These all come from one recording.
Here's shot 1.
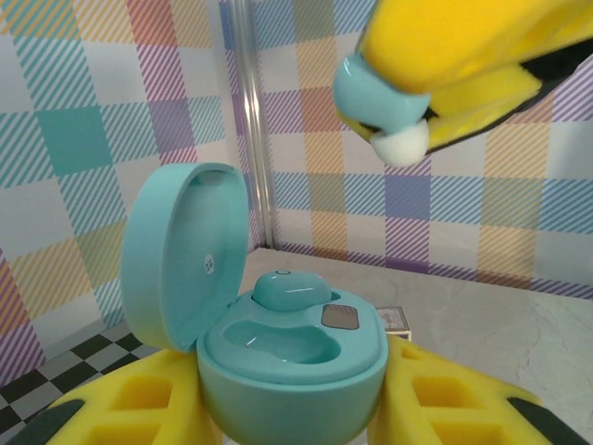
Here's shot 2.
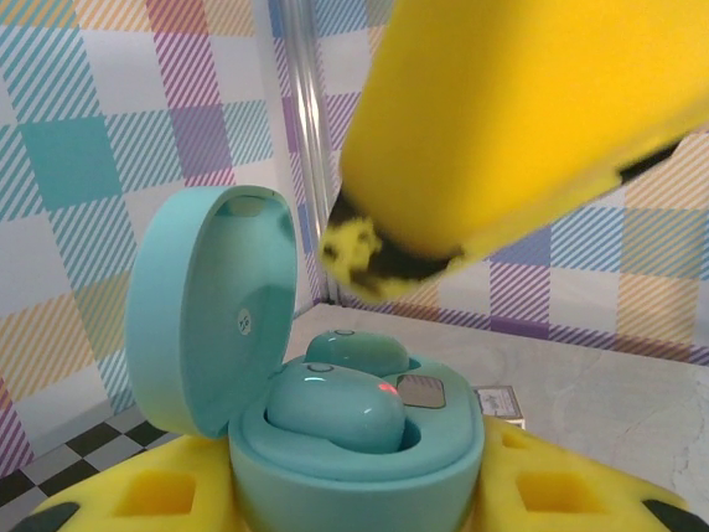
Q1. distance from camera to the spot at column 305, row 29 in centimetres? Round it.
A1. 75 cm

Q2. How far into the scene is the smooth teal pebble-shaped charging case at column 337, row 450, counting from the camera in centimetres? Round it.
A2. 6 cm

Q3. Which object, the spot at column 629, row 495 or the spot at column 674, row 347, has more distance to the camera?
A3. the spot at column 674, row 347

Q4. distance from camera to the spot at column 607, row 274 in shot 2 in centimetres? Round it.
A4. 65 cm

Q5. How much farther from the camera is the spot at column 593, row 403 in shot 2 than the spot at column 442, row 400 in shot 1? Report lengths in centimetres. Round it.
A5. 44 cm

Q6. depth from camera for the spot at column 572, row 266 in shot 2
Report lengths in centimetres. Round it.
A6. 67 cm

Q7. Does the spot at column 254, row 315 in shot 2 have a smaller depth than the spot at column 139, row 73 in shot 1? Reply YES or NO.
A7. YES

